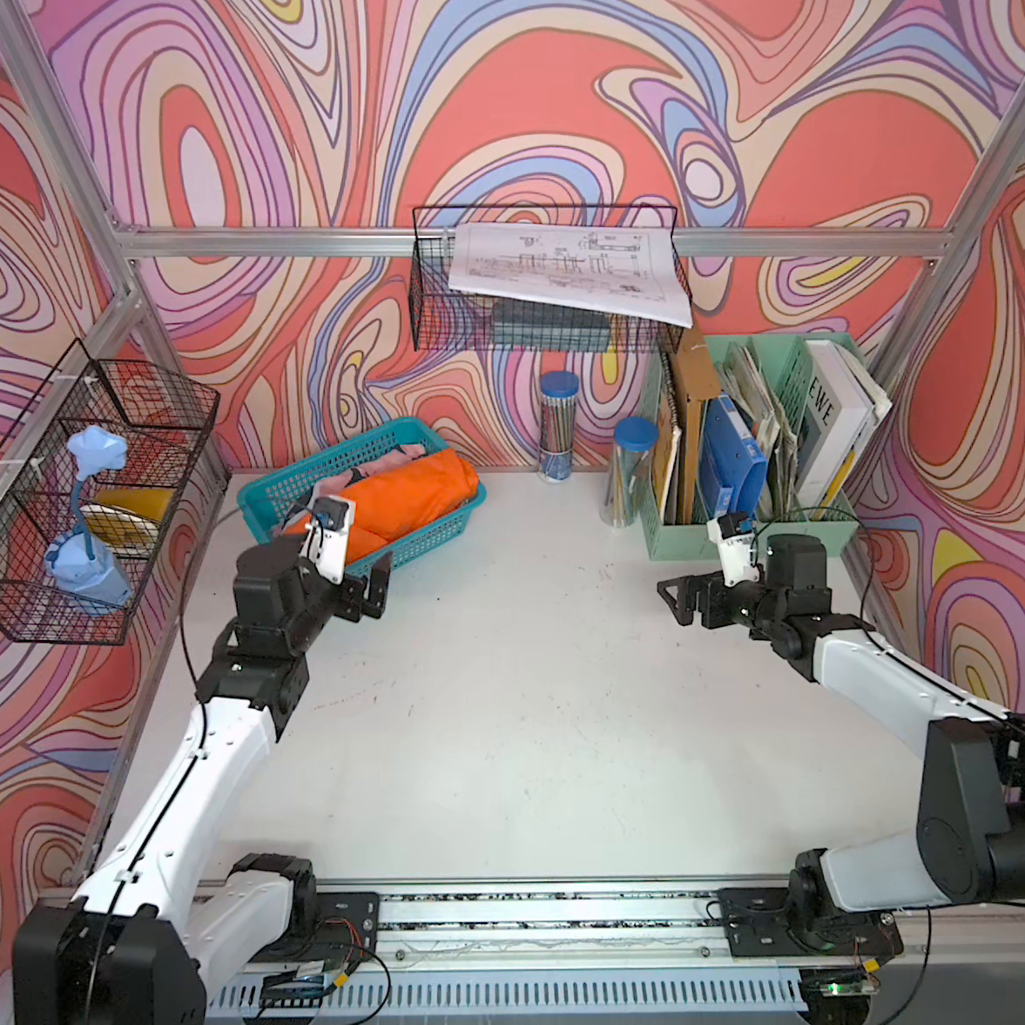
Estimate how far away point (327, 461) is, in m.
1.12
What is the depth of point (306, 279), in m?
0.97
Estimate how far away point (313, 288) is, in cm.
98.5
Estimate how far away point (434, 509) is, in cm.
103.0
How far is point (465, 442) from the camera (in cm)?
122.3
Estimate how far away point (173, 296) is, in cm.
98.1
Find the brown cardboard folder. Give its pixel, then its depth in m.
(694, 366), 0.903 m
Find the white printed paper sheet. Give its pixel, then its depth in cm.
(612, 271), 84.6 cm
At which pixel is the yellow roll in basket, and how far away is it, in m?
(123, 520), 0.716 m
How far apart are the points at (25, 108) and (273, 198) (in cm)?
28.3
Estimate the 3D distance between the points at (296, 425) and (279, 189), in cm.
41.5
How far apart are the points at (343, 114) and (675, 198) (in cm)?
45.9
